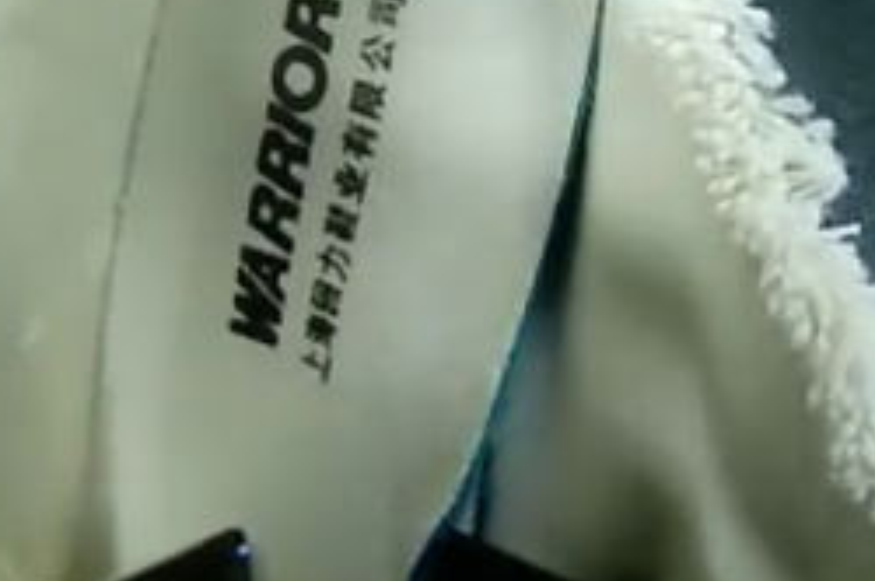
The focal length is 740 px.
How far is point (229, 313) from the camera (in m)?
0.097
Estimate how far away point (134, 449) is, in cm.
10.0
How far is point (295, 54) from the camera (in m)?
0.091
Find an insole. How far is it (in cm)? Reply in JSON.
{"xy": [379, 5], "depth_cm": 8.7}
